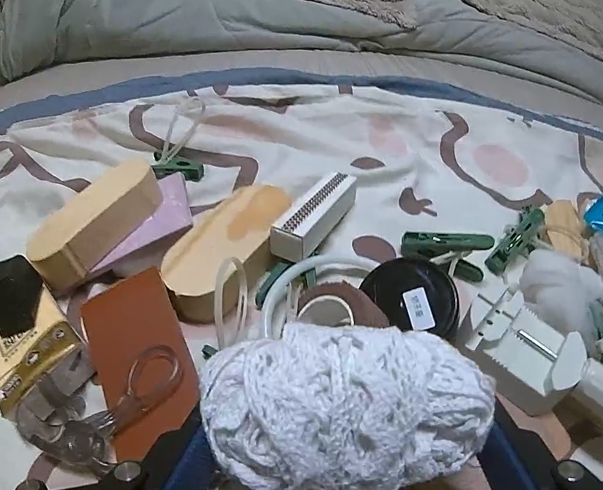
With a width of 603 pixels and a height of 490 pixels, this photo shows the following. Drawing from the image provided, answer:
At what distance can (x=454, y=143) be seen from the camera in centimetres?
28.9

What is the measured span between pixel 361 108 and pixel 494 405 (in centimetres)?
25.8

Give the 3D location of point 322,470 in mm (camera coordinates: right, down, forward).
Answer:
(4, 51, 75)

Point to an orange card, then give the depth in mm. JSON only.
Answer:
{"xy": [137, 349], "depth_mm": 149}

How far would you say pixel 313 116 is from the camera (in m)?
0.286

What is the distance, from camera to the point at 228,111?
28.8cm

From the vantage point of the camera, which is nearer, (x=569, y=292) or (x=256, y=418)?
(x=256, y=418)

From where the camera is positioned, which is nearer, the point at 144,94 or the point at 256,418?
the point at 256,418

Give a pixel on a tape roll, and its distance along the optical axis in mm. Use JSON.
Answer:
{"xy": [334, 309], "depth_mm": 148}

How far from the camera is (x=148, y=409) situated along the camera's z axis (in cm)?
13.3

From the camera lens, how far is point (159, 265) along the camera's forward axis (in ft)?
0.634

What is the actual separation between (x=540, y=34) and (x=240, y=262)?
715 mm

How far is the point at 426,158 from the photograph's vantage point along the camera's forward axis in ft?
0.906

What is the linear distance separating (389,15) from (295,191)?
0.461 metres

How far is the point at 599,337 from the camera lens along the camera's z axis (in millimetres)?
141

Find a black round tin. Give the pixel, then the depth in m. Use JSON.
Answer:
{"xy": [410, 296], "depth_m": 0.162}

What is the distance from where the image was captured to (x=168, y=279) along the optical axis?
0.572 feet

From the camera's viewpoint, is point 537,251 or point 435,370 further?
point 537,251

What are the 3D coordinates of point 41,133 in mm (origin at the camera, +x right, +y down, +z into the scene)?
(-236, -108, 272)

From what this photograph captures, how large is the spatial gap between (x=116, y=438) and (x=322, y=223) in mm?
143
